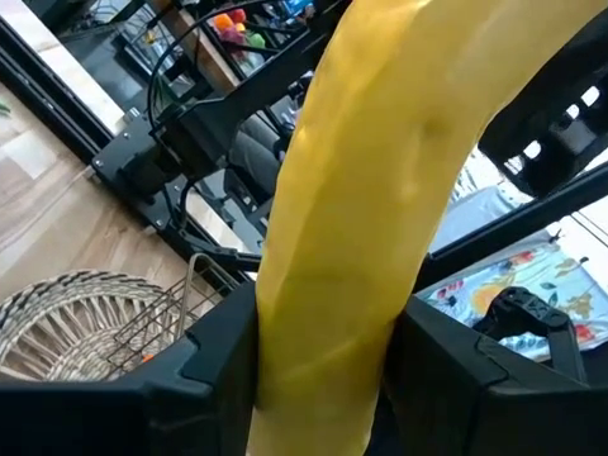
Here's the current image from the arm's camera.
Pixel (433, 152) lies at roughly 3.0 in from the camera.
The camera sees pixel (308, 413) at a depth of 3.7 in.
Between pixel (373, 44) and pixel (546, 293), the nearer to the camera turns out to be pixel (373, 44).
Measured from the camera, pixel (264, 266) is 3.5 in away.
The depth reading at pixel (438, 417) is 2.8 in.
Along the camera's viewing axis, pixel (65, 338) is 14.3 in out.
